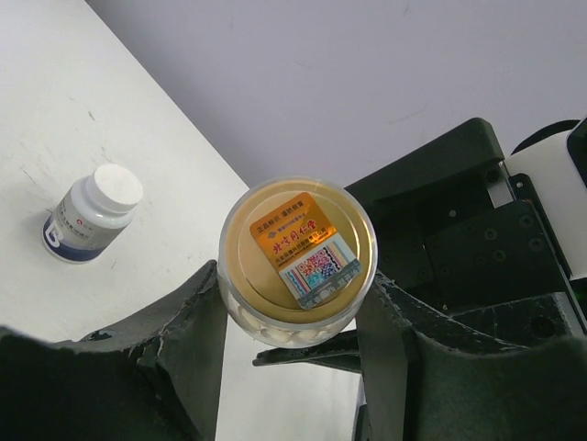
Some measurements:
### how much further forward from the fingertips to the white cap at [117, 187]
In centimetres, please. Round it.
11

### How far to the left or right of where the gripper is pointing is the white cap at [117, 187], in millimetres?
136 to the left

